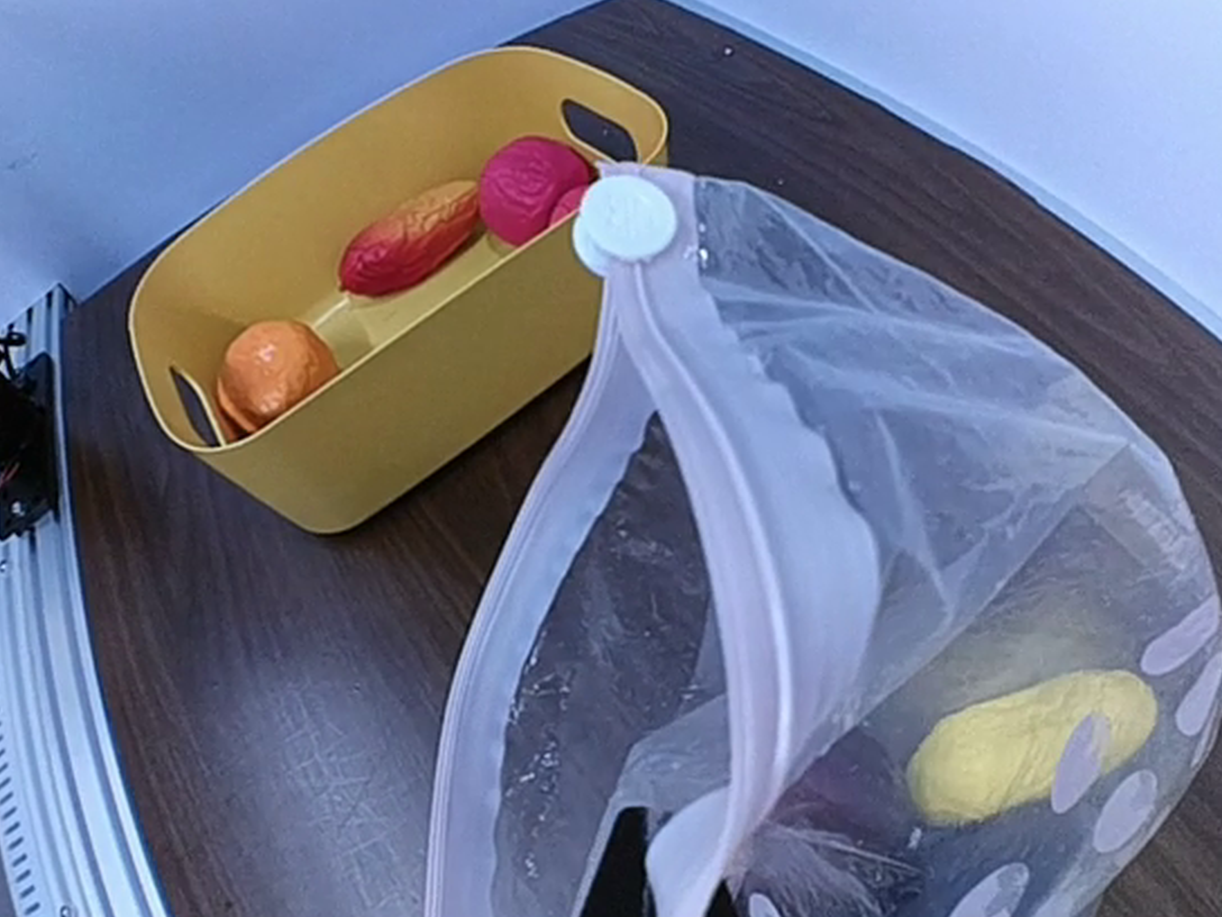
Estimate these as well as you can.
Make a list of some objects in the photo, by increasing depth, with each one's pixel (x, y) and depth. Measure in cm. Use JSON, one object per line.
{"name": "yellow plastic basket", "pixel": [434, 367], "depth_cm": 34.9}
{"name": "orange fruit", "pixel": [268, 369], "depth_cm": 40.6}
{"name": "pink round vegetable", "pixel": [522, 187], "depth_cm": 45.3}
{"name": "red sweet potato", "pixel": [407, 246], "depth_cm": 47.7}

